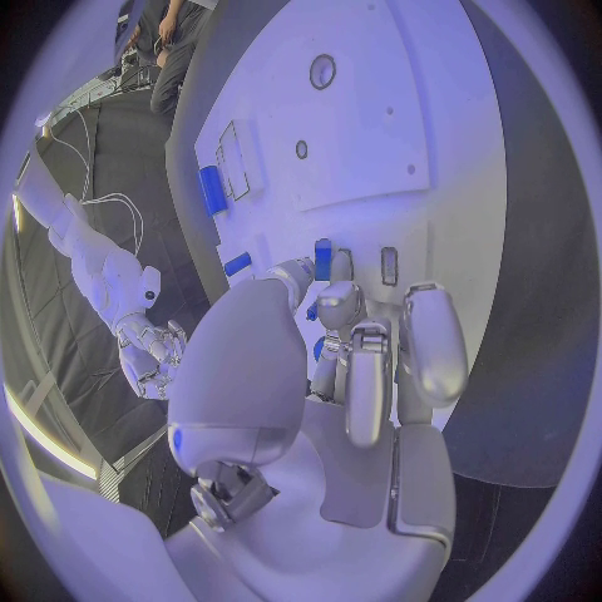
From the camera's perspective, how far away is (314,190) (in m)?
0.126

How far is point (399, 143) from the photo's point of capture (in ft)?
0.243

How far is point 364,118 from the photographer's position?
79mm

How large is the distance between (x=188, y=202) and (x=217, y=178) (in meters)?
0.247

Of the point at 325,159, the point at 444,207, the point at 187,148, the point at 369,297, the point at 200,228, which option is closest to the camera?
the point at 444,207

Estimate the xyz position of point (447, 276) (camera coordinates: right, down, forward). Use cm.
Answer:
(9.6, -1.4, 9.1)

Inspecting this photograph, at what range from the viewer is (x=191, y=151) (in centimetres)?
25.4

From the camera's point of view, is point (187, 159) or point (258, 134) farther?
point (187, 159)

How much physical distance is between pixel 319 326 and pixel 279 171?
0.480ft

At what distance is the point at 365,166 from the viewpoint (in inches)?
3.67

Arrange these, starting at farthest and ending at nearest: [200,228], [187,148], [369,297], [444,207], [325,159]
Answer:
[200,228]
[187,148]
[369,297]
[325,159]
[444,207]

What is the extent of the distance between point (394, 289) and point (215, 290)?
0.512m

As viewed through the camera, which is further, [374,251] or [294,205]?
[294,205]

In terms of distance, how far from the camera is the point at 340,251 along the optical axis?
0.130m

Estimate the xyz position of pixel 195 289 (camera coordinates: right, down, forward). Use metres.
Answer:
(-0.736, -0.073, 1.003)

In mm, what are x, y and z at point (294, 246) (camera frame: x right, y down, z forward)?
(-11, -47, 175)

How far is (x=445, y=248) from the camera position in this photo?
0.281 feet

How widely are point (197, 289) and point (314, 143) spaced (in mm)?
1171

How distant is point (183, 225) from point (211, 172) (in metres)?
0.394

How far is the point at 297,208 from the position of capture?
0.476 feet

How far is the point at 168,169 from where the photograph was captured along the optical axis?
1.304 feet

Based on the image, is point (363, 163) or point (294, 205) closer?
point (363, 163)

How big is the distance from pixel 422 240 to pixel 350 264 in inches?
2.17
